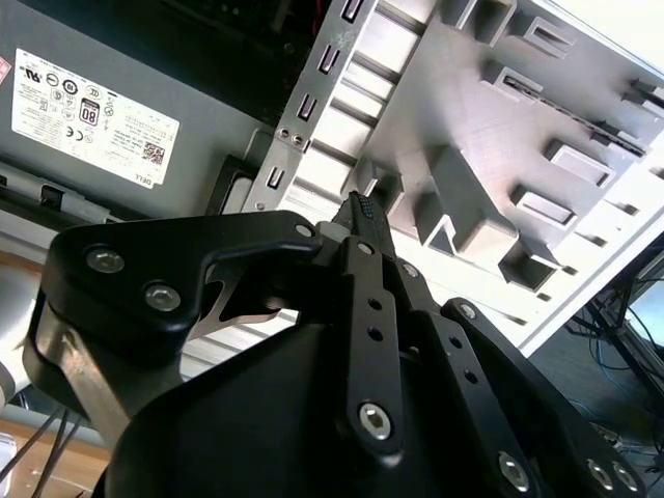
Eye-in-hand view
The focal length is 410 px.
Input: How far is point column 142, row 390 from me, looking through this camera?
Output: ~2.8 inches
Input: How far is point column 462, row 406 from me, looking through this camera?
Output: ~3.0 inches
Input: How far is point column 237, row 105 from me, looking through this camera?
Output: ~7.8 inches
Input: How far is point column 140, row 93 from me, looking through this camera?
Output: ~7.6 inches
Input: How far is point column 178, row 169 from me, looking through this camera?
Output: ~8.4 inches
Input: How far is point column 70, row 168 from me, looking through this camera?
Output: ~8.5 inches
